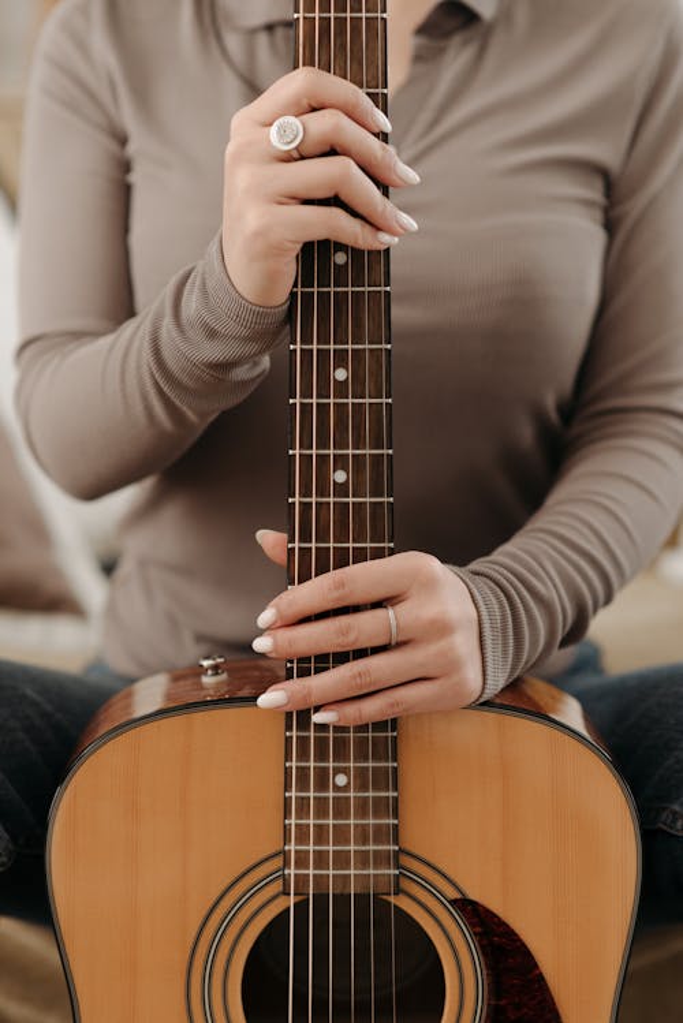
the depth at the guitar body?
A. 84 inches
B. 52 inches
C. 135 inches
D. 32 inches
D

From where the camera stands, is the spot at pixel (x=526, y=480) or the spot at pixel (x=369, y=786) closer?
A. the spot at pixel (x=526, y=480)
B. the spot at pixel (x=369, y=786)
B

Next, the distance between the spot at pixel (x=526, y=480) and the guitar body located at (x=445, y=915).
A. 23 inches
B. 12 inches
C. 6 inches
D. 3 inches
B

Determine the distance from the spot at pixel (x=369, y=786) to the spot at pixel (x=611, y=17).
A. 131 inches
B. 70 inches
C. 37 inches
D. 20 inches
D

